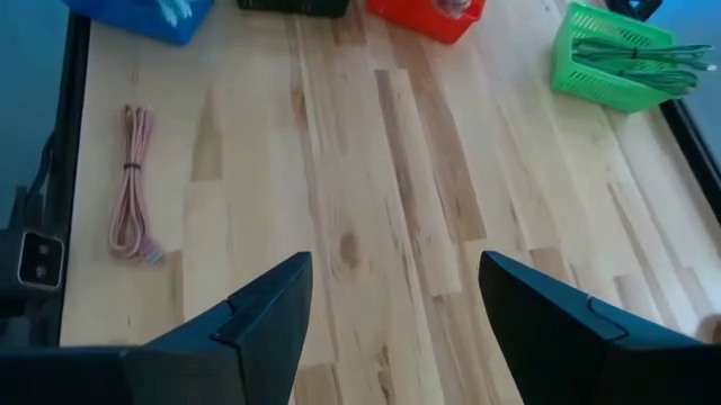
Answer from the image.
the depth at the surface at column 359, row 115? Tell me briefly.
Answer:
Depth: 429 mm.
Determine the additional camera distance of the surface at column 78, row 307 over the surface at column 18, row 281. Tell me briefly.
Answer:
46 mm, approximately.
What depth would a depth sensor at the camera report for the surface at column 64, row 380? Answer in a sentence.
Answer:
That's 35 mm.
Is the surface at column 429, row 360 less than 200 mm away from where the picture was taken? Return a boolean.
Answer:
False
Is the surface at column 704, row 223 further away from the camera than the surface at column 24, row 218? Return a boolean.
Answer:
True
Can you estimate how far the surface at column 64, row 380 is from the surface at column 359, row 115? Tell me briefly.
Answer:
Roughly 412 mm in a straight line.
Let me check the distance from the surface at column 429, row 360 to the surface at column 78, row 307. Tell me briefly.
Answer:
Close to 318 mm.
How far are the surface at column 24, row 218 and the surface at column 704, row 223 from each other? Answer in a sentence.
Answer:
The distance is about 724 mm.
